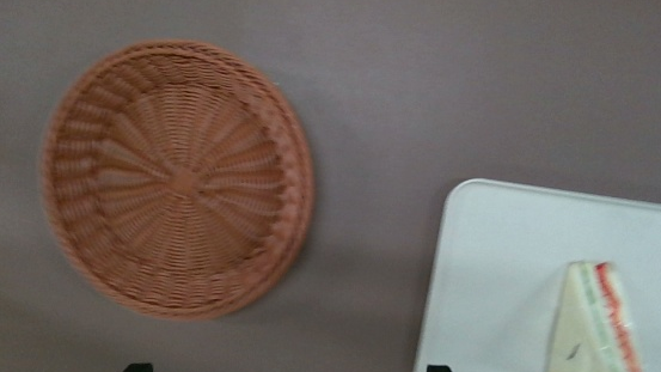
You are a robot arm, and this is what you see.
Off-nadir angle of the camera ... 5 degrees
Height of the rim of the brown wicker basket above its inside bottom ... 4 centimetres
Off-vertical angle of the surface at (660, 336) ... 90 degrees
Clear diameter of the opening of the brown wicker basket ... 27 centimetres
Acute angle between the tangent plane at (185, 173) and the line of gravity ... 89 degrees
